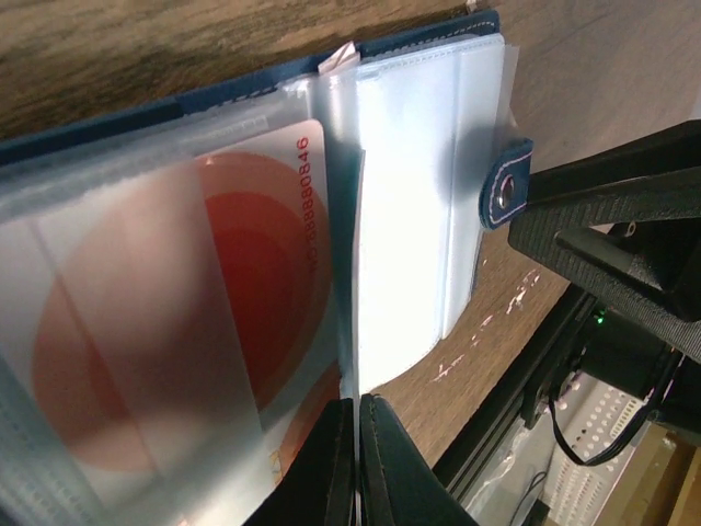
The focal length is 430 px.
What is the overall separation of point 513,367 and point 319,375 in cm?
25.6

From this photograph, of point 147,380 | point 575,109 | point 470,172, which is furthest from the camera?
point 575,109

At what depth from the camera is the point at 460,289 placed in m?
0.15

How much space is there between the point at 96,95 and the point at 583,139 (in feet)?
0.77

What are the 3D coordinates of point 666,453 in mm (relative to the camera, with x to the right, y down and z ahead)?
(2302, 1376, 3134)

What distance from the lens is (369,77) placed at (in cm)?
8.7

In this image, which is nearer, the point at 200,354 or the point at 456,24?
the point at 200,354

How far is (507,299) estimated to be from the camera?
23.1 cm

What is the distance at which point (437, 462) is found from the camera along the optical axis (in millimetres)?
262

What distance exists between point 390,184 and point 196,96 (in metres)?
0.05

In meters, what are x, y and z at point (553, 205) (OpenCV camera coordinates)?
(0.067, -0.021, 0.143)

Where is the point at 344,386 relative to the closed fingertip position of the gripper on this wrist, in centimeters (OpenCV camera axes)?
(-0.3, -0.3, 1.8)

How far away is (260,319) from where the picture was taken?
0.254ft

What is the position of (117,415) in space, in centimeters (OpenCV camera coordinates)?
(-3.4, 2.1, 6.0)

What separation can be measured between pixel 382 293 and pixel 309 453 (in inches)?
2.33

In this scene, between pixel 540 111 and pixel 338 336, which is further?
pixel 540 111

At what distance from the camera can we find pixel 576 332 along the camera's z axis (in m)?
0.36

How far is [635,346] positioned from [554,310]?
0.264ft

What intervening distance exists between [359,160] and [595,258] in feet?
0.34

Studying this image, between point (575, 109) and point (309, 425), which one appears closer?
point (309, 425)

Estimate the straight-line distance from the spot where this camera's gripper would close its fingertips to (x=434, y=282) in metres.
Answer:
0.06

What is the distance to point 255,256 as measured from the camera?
0.236ft

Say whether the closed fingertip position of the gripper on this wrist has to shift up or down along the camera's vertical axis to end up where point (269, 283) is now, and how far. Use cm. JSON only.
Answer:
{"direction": "up", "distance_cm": 3.2}

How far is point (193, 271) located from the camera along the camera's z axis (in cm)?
6.2

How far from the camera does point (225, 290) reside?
69 millimetres

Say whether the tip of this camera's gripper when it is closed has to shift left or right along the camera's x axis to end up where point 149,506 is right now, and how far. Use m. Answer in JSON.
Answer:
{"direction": "left", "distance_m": 0.035}

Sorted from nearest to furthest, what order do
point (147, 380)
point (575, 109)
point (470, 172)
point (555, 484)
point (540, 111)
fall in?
1. point (147, 380)
2. point (470, 172)
3. point (540, 111)
4. point (575, 109)
5. point (555, 484)
